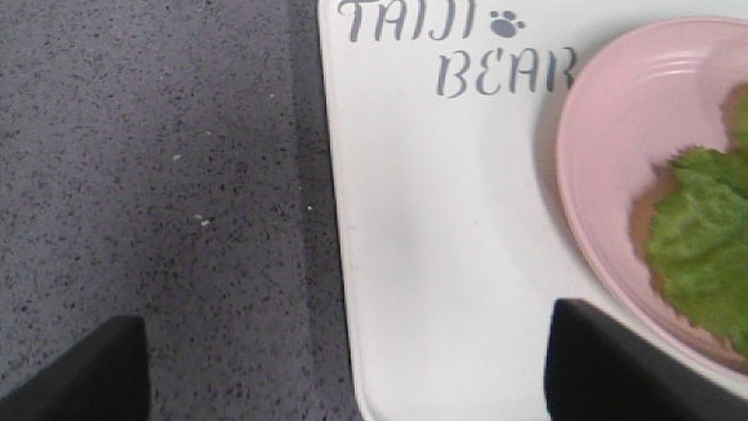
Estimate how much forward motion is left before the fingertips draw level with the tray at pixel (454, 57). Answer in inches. About 10.0 inches.
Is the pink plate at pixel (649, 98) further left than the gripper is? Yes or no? No.
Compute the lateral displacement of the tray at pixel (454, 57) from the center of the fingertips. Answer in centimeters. 6.5 centimeters right, roughly.
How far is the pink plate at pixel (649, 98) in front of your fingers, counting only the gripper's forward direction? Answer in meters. 0.235 meters along the approach axis.
